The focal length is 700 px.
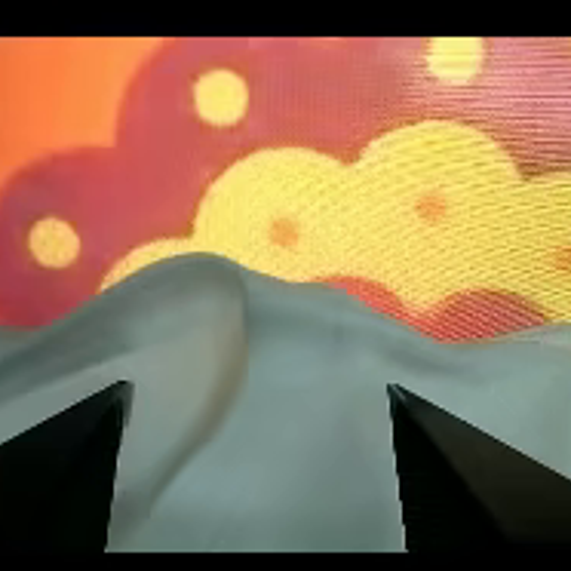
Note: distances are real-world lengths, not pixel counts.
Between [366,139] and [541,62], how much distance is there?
0.157ft

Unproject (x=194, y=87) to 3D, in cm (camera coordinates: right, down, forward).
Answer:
(-2.5, -5.4, 19.4)

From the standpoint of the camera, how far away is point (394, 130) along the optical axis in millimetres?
195

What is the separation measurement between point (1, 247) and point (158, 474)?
3.31 inches

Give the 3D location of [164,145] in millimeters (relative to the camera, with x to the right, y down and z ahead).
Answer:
(-34, -39, 198)

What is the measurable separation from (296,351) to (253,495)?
2.00 inches

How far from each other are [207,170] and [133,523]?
0.382 ft

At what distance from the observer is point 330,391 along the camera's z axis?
0.21 meters

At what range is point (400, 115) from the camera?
19.4 cm

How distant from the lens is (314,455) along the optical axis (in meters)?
0.22

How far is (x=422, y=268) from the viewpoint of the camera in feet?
0.67

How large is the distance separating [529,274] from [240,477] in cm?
10.6

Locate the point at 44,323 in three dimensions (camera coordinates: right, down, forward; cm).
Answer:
(-7.2, 1.1, 20.8)

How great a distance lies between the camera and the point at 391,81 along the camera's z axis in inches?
7.57

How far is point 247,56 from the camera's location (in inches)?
7.55

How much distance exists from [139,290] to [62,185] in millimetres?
37

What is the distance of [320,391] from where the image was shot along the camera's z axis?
0.21m

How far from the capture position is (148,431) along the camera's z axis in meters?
0.21
